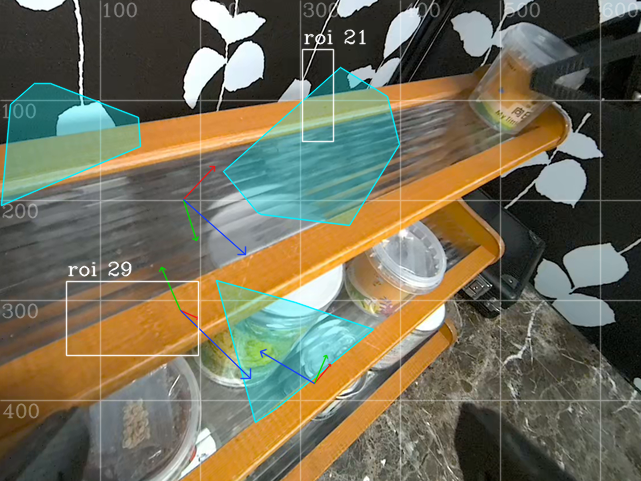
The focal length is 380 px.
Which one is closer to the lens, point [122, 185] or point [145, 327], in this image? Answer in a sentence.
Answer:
That would be point [145, 327].
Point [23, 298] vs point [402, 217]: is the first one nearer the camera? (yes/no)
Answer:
Yes
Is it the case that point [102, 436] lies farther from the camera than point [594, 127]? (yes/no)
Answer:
No
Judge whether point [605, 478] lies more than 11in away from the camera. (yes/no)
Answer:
Yes
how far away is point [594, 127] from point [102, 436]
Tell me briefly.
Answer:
31.6in or so.
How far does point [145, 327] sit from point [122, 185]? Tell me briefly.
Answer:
About 2.7in.
